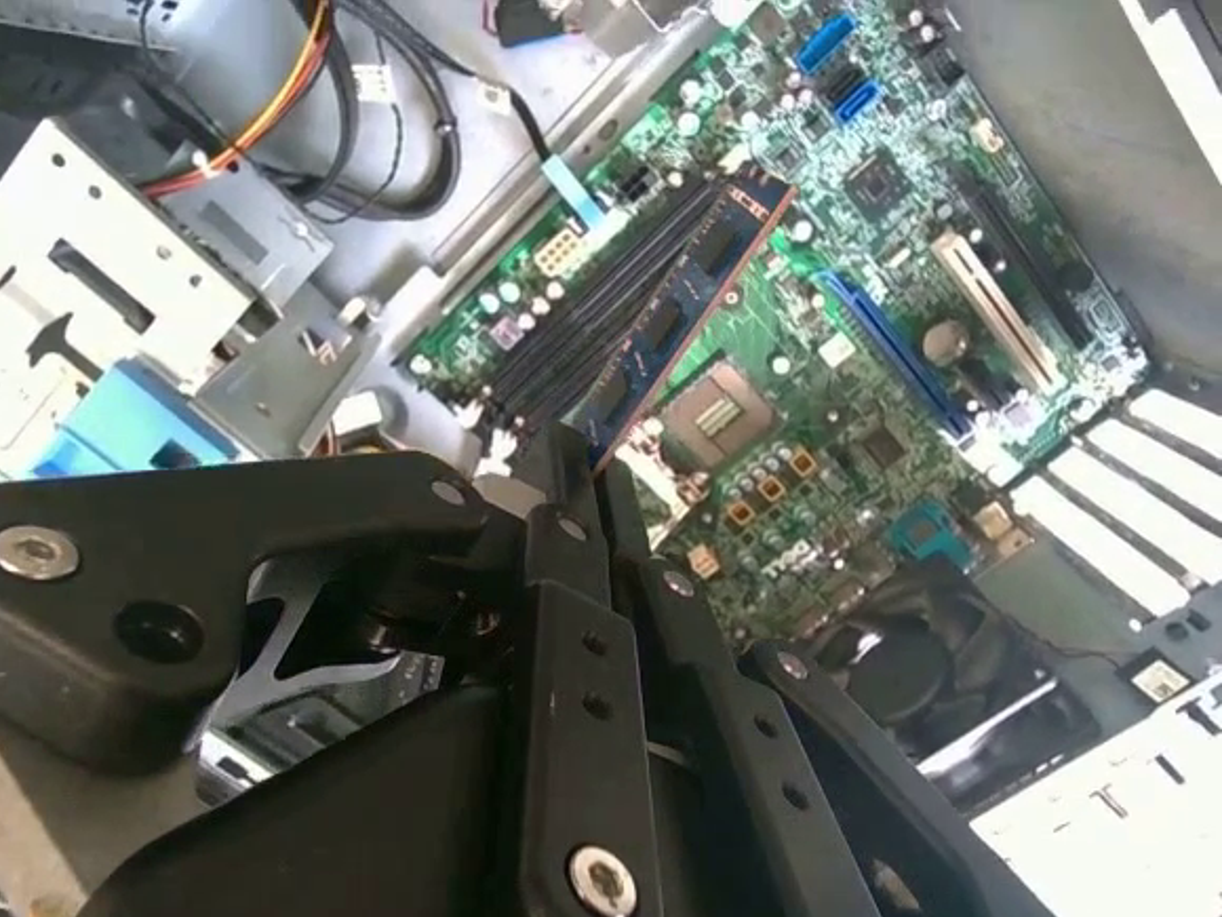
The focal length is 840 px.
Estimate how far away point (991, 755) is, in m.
0.29
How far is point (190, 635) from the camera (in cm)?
7.1
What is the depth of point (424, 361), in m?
0.37
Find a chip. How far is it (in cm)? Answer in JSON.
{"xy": [877, 186], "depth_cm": 33.9}
